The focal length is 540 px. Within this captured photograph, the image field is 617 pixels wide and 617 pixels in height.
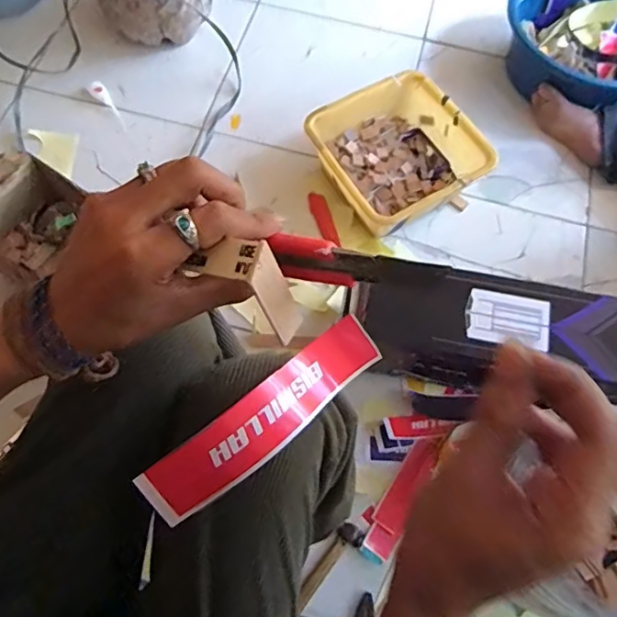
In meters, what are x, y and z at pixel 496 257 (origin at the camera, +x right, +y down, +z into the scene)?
(0.352, -0.095, 1.027)

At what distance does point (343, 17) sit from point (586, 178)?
2.126 feet

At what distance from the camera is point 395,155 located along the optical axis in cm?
104.3

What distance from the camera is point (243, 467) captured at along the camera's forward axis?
36.2 cm

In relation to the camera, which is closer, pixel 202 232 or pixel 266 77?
pixel 202 232

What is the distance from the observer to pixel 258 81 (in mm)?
1171

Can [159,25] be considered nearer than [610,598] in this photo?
No

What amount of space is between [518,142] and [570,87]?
0.439 feet

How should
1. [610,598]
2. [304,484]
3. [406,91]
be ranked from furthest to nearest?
[406,91] → [610,598] → [304,484]

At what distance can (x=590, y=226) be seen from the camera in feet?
3.49

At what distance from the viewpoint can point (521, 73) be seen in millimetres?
1159

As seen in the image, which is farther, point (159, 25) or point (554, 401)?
point (159, 25)

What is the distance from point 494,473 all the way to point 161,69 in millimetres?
1168

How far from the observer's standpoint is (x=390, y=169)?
102.1 cm

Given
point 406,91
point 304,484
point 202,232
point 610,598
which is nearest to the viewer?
point 202,232

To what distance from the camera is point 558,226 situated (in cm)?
105.6

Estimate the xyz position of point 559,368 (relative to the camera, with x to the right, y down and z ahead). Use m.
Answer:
(0.106, 0.026, 0.232)

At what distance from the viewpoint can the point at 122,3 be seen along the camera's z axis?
1068 millimetres

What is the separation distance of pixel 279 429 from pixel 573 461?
198 millimetres

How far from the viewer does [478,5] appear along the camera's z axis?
1.28m

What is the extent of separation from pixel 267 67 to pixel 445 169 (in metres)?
0.46

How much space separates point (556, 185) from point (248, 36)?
2.431 feet

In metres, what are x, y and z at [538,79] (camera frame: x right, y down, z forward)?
(0.468, -0.467, 1.119)
